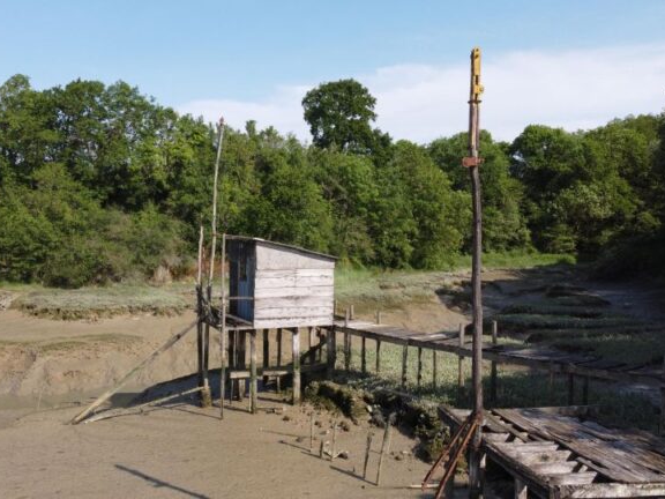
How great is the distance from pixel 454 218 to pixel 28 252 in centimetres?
3487

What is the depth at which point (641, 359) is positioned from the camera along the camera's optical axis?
21.4 m

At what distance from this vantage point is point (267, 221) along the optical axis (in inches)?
1786

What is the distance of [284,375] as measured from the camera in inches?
916

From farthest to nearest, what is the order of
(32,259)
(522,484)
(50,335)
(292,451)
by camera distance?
(32,259) → (50,335) → (292,451) → (522,484)

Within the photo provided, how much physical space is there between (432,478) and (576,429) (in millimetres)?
3806

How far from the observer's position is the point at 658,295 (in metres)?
39.6

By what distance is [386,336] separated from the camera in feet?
66.0

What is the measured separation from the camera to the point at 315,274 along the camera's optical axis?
2140 cm

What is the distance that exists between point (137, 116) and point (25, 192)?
413 inches

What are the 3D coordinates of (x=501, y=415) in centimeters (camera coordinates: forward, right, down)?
(1210, 299, 293)

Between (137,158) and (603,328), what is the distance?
1400 inches

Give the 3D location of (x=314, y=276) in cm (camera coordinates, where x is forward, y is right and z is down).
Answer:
(2139, -57, 86)

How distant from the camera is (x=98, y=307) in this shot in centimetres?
3408

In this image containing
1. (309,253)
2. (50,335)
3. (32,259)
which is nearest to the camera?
(309,253)

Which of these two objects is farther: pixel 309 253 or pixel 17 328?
pixel 17 328

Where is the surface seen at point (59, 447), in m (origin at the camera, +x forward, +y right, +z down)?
(17.21, -7.08, 5.13)

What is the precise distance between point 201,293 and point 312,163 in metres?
35.2

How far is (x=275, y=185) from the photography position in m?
48.1

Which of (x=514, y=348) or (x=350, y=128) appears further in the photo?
(x=350, y=128)

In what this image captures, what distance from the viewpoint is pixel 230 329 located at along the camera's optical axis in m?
20.7

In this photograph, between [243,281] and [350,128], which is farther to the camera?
[350,128]

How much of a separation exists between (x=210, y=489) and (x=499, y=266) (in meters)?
50.3
